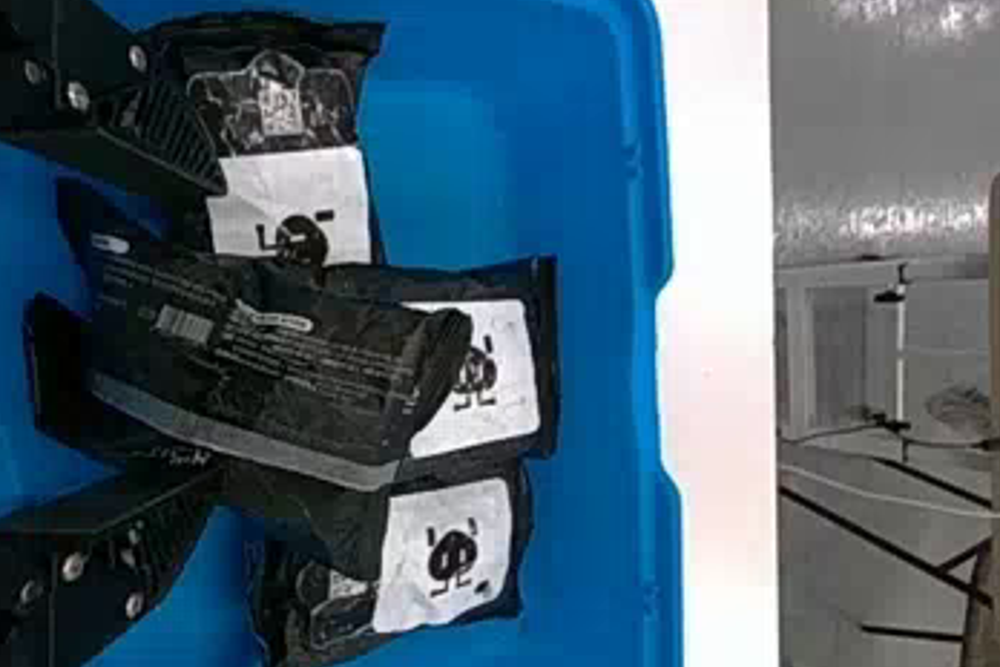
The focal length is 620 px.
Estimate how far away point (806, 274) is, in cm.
104.0
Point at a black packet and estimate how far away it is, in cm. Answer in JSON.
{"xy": [329, 616], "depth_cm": 22.5}
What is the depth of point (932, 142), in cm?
211.3
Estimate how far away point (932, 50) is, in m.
2.07
